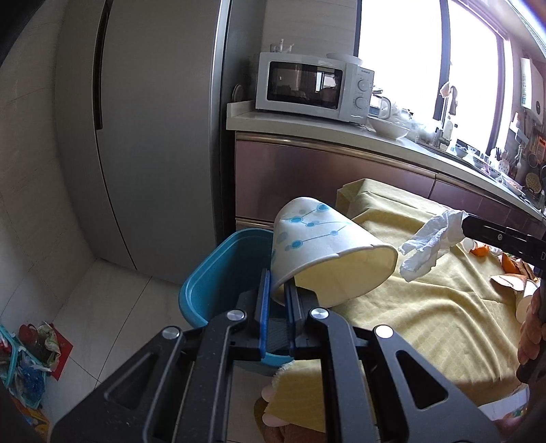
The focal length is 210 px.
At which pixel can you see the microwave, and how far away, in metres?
[314, 87], 0.661 metres

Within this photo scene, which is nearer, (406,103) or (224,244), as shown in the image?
(224,244)

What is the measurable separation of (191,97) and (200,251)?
0.557 meters

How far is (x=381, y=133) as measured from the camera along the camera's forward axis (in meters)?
0.691

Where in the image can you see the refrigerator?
[154, 136]

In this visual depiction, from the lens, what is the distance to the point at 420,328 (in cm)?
15.8

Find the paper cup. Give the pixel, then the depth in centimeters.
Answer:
[324,249], 11.3 centimeters

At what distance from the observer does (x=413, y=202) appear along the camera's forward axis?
0.404 meters

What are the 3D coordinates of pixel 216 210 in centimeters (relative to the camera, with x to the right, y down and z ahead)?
(-19.9, -3.4, 70.1)

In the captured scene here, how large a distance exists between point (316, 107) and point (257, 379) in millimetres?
1062

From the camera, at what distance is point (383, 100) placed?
0.866m

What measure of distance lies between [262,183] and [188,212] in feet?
0.893

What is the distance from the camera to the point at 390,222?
313 millimetres

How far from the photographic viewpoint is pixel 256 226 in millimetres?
801

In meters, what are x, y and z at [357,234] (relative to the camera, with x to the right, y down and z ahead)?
(0.049, 0.008, 0.119)

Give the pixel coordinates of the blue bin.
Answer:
[218,273]

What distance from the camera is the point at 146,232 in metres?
0.765

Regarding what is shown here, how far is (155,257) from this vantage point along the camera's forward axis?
84.3 centimetres

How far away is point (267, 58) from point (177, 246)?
2.677ft

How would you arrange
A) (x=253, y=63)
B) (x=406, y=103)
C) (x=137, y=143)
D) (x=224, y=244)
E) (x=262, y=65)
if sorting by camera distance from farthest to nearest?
(x=406, y=103)
(x=253, y=63)
(x=262, y=65)
(x=137, y=143)
(x=224, y=244)

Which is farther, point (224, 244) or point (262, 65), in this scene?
point (262, 65)
